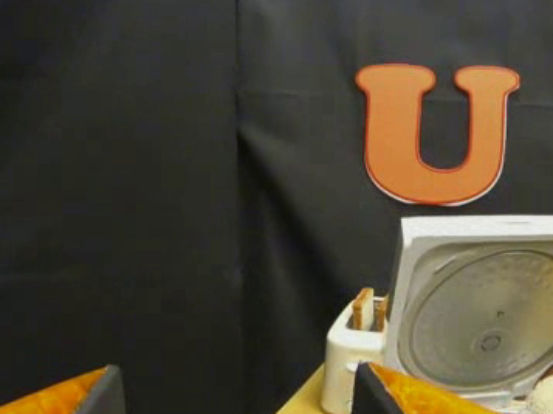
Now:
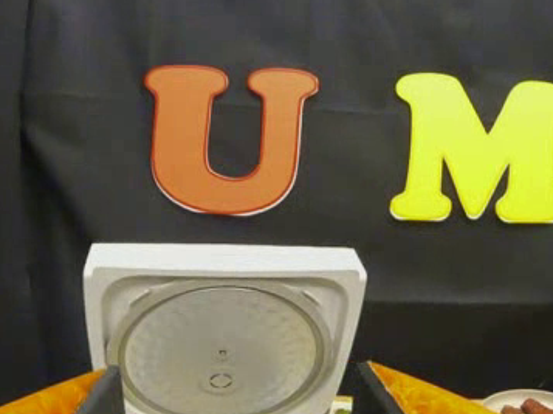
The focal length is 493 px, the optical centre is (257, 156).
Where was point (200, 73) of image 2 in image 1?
[409, 71]
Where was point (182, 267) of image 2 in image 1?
[485, 234]
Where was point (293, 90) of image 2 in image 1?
[497, 86]
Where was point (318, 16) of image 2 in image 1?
[510, 16]
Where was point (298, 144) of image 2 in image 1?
[503, 137]
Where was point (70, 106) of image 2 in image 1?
[285, 103]
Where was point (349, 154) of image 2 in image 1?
[547, 146]
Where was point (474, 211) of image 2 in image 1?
out of view
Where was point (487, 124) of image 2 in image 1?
out of view
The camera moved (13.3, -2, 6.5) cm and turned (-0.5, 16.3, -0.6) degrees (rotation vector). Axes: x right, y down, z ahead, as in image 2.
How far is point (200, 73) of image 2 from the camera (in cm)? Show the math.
Same point in image 1: (409, 71)
Lens distortion: too large to triangulate
Estimated depth ≈ 87.5 cm
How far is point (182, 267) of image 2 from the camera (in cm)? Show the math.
Same point in image 1: (485, 234)
Lens distortion: too large to triangulate
Estimated depth ≈ 34.4 cm
